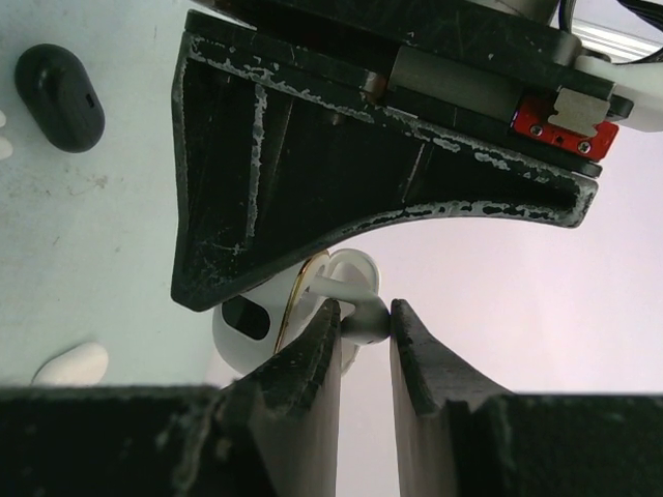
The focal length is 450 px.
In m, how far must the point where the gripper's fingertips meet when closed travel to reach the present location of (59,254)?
0.273

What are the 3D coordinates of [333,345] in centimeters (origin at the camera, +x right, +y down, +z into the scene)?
(0.1, 2.2, 10.3)

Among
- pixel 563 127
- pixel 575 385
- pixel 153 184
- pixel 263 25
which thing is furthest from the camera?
pixel 575 385

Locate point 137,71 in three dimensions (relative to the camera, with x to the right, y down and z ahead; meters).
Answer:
(-0.148, -0.135, 0.352)

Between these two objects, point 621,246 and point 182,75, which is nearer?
point 182,75

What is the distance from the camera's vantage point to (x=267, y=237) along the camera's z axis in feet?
0.417

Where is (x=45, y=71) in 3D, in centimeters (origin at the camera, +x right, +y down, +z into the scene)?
(-15.2, -9.4, 24.8)

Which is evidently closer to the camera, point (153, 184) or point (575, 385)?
point (153, 184)

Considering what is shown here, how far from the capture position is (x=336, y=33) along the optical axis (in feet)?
0.316

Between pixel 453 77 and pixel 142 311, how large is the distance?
46.0 cm

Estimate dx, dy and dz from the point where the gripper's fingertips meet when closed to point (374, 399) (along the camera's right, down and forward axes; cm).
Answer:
(6.1, 23.3, 58.8)

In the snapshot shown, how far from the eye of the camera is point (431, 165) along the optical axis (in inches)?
3.86

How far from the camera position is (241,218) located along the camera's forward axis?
0.128 meters

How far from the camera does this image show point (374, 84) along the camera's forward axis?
94 mm

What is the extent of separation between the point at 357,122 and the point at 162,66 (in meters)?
0.336

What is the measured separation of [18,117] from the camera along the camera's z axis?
0.862 feet

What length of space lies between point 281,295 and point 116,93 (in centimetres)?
27.3

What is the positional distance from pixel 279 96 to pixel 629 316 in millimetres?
811

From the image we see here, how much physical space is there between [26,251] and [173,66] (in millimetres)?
196

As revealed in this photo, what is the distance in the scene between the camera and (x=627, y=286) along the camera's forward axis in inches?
28.26

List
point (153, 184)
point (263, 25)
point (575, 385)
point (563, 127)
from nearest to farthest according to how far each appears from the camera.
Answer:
point (563, 127), point (263, 25), point (153, 184), point (575, 385)

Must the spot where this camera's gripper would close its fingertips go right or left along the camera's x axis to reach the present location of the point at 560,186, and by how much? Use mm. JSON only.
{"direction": "right", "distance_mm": 34}

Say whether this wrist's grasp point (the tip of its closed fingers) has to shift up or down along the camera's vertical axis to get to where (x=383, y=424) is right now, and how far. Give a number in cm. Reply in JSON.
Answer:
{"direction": "down", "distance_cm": 27.2}

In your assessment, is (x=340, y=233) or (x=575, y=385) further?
(x=575, y=385)

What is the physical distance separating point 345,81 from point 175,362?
59.8 cm

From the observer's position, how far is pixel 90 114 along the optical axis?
0.282 meters

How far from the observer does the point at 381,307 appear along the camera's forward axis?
137mm
